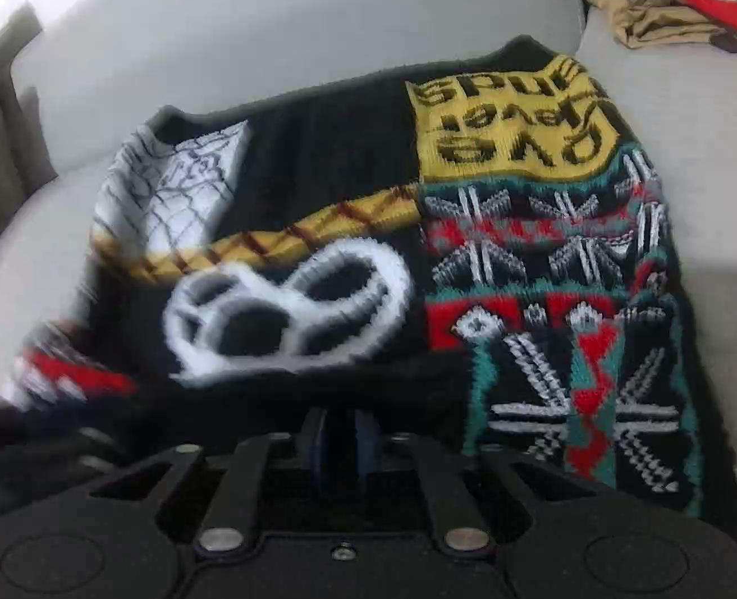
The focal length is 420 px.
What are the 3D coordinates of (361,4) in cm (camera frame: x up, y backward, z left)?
(29.5, -34.3, 0.2)

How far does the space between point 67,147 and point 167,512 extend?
0.713m

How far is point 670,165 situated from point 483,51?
21.3 cm

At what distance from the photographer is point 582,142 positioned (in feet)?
0.817

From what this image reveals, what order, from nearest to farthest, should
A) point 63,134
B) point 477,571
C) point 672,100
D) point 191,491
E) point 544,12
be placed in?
point 477,571, point 191,491, point 672,100, point 544,12, point 63,134

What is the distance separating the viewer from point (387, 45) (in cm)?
36.1

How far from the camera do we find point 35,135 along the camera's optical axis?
53.1 cm

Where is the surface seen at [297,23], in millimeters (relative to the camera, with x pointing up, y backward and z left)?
(291, -367, 70)

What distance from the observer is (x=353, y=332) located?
207 millimetres

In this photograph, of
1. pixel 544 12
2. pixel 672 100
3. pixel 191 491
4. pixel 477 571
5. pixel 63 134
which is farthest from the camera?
pixel 63 134

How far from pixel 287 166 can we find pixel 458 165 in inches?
5.58

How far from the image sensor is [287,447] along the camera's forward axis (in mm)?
95

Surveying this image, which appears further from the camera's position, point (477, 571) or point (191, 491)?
point (191, 491)

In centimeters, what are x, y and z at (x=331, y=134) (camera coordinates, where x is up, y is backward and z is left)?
(14.1, -33.8, 3.0)

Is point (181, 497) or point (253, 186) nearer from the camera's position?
point (181, 497)

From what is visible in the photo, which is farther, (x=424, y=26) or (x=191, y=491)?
(x=424, y=26)

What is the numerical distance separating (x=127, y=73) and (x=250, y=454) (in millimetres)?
573

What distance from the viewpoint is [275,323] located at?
0.745ft

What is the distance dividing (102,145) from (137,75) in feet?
0.439

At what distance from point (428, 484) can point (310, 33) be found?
1.431 feet

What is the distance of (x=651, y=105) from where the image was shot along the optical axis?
0.792 feet

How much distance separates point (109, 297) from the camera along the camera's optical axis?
0.275m

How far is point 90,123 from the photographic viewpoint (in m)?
0.492
